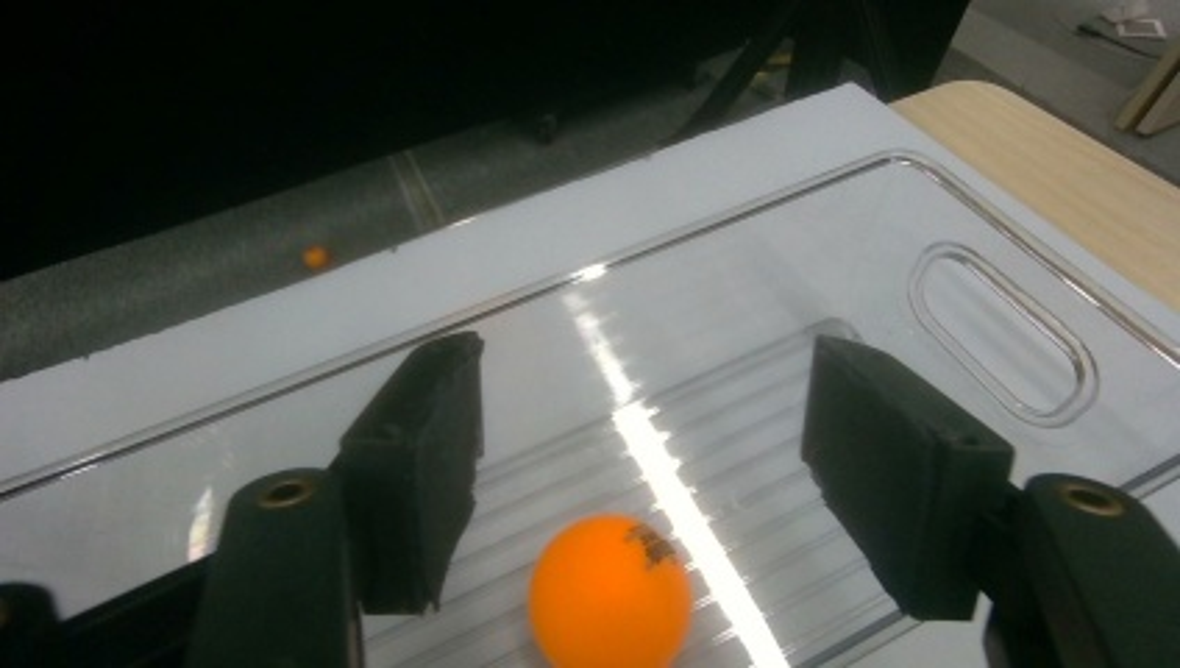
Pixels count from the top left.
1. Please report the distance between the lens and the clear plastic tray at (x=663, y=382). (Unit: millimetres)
211
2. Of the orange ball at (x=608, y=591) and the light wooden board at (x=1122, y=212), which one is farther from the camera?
light wooden board
